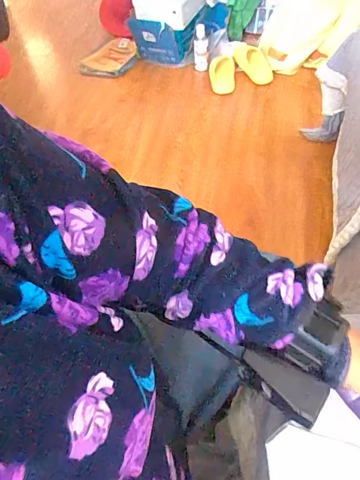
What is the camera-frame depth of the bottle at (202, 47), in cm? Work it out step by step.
Edges: (200, 23), (201, 71)
Real size across the view ≈ 21.5 cm
Size in the image = √((201 - 200)² + (71 - 23)²) = 48 px
Focal length ≈ 380 px
Depth = focal length × real size / size in the image = 380 × 21.5 / 48 = 170.2 cm
